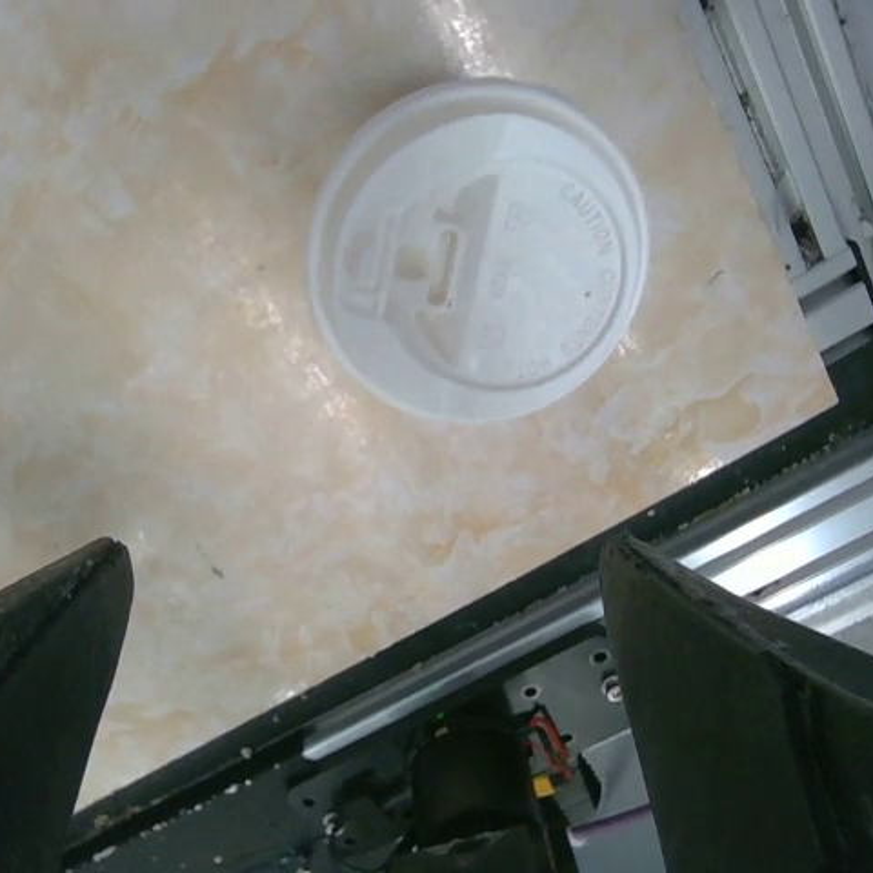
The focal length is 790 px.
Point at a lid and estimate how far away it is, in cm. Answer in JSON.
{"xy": [479, 228], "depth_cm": 19.2}
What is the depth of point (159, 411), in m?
0.34
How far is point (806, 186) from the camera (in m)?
0.33
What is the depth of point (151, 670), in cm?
40.3
